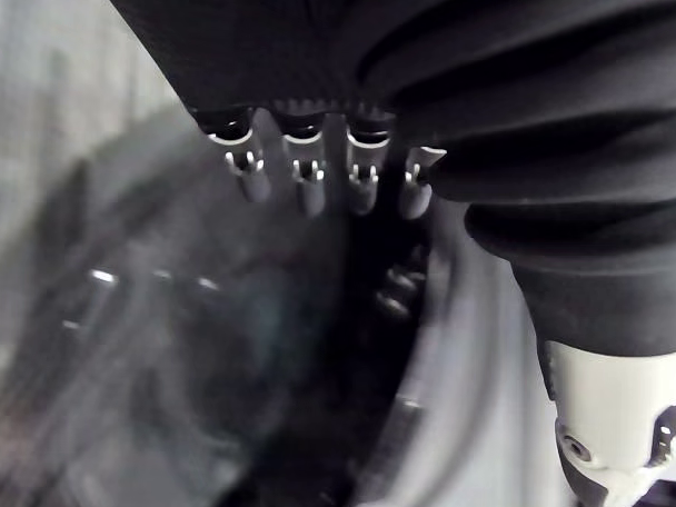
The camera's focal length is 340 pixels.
1. The point at column 498, row 215 is how far from the camera in centimetres?
Roughly 6.2cm from the viewpoint.
2. Let me know the depth of the point at column 627, row 324. I need it in centimetres.
It's about 4.6cm away.
3. Depth-wise, which is further back, the point at column 629, row 475 or the point at column 400, row 127?
I think the point at column 629, row 475.
